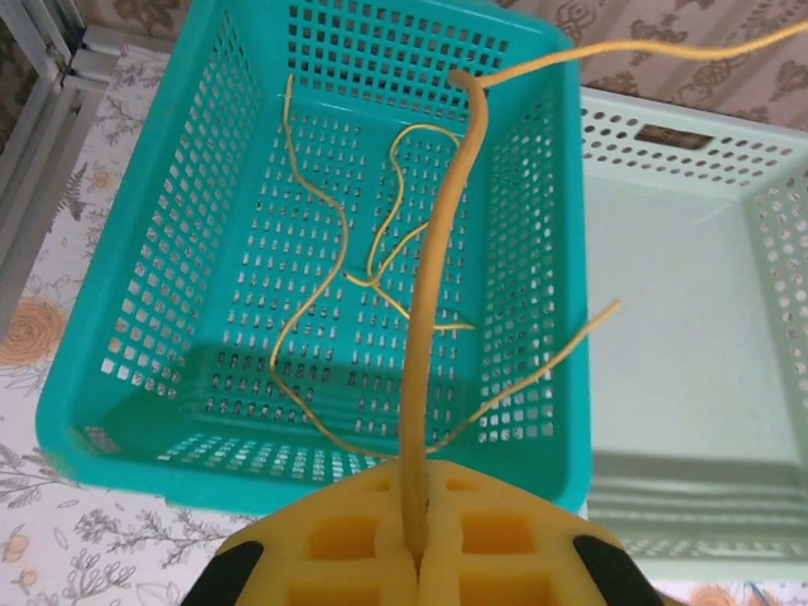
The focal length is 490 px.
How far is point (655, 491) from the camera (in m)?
0.36
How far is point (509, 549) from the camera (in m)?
0.07
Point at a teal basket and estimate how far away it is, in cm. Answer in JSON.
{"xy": [160, 403], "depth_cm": 29.0}
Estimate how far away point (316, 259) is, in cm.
37.1
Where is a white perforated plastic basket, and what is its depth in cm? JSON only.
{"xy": [697, 208], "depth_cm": 46.7}
